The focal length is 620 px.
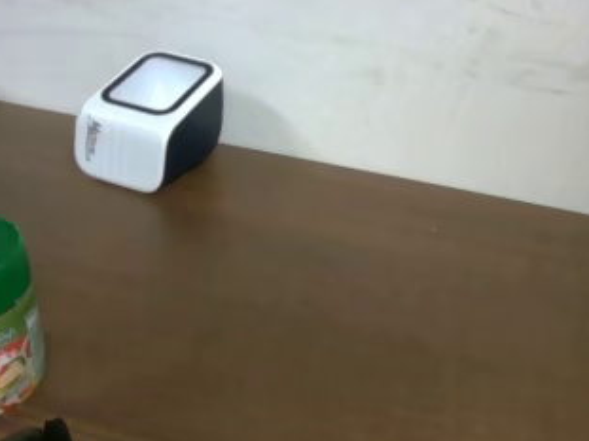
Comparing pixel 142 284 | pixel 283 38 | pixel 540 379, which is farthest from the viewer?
pixel 283 38

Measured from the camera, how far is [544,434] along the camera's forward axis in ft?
1.080

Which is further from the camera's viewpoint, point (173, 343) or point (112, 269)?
point (112, 269)

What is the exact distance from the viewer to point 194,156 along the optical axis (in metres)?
0.572

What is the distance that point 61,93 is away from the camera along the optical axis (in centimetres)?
69.3

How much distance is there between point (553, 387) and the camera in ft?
1.192

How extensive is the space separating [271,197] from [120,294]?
0.187 metres

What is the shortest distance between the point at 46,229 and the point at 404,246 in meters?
0.276

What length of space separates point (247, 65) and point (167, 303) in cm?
29.9

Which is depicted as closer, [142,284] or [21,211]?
[142,284]

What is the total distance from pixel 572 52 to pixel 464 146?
0.429 ft

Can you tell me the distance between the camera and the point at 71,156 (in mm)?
603

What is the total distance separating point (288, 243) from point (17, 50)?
0.394 metres

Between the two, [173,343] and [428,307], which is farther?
[428,307]

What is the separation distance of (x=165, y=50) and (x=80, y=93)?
0.377 feet

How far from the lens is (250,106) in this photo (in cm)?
64.1

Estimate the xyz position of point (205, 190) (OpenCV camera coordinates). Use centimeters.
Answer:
(-7.7, -2.6, 56.3)

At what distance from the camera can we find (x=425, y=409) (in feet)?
1.114

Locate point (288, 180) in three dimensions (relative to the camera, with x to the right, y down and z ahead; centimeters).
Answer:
(-0.3, -3.7, 59.5)

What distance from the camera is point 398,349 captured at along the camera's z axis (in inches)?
15.22

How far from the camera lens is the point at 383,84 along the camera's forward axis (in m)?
0.595

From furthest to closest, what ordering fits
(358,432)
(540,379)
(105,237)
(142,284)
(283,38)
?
1. (283,38)
2. (105,237)
3. (142,284)
4. (540,379)
5. (358,432)

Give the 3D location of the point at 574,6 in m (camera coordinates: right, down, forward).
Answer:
(0.246, -0.188, 0.519)
